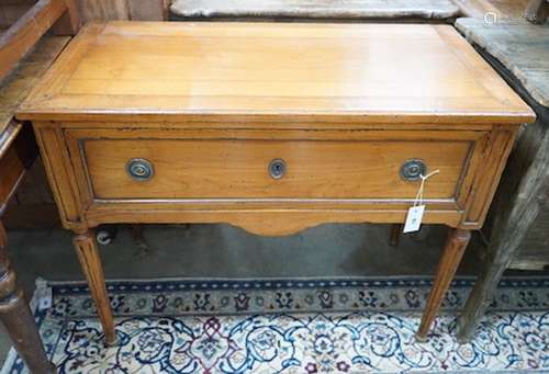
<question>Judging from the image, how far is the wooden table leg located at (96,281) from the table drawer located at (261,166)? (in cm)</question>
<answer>about 49.4 cm</answer>
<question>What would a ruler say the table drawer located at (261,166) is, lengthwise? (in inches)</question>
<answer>about 29.3 in</answer>
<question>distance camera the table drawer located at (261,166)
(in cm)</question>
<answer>about 140.6 cm</answer>
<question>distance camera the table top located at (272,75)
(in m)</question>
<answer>about 1.439 m</answer>
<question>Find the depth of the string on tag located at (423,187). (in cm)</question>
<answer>about 145.4 cm</answer>
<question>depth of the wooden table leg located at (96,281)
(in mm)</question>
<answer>about 1606 mm</answer>
